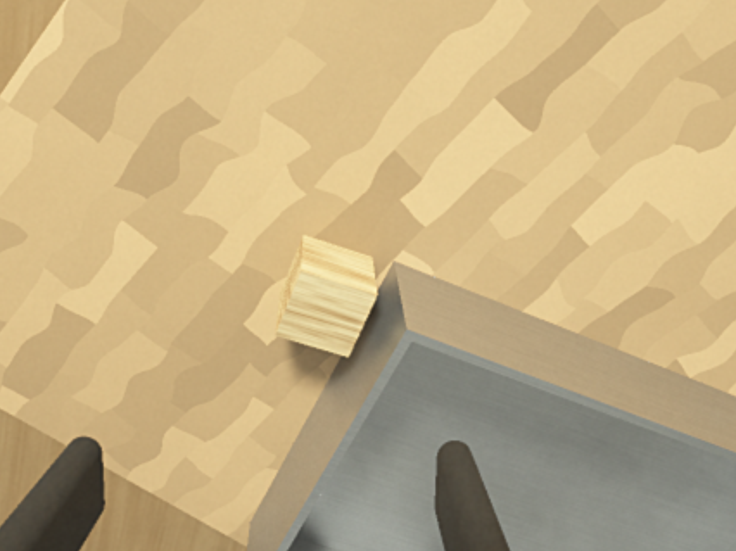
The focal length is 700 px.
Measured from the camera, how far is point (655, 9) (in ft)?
0.513

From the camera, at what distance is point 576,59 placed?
0.527 ft

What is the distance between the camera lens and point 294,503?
0.188 m

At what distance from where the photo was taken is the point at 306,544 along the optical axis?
0.227 meters

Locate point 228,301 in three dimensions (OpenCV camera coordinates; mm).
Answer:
(-37, 7, 187)

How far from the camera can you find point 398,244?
7.15 inches

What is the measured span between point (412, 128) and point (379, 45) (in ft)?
0.069

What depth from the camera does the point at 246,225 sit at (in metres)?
0.176

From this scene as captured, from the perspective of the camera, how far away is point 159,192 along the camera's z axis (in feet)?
0.560

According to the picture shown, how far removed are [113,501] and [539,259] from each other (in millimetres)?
149

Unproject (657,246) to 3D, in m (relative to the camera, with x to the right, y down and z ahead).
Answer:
(0.075, -0.008, 0.186)

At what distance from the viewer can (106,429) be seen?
20.6 cm

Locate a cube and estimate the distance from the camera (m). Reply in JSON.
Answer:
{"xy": [325, 296], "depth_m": 0.166}

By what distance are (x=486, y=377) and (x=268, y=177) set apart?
0.083 metres

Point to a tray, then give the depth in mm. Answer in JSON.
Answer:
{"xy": [558, 489], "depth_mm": 223}

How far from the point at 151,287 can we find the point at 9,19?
71mm
